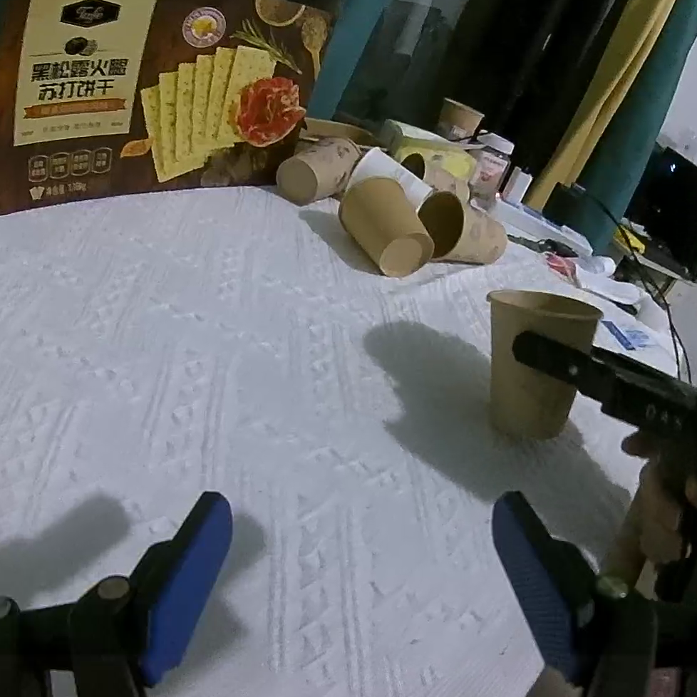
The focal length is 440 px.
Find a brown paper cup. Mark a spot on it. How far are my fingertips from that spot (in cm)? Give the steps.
Where the fingertips would meet: pixel (358, 498), depth: about 13.1 cm
Brown paper cup: pixel (374, 213), depth: about 36.3 cm
Forward = object depth - fingertip depth = 36.3 - 13.1 = 23.2 cm
Right of the fingertips: about 1.3 cm
Down from the fingertips: about -18.4 cm
Total distance = sqrt(forward^2 + right^2 + down^2) = sqrt(23.2^2 + 1.3^2 + (-18.4)^2) = 29.6 cm
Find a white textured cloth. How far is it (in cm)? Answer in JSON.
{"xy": [45, 383], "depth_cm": 18.8}
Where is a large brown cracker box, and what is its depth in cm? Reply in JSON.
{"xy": [152, 65], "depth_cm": 27.2}
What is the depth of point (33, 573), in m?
0.126
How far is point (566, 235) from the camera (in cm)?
63.8
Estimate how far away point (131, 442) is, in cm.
18.7
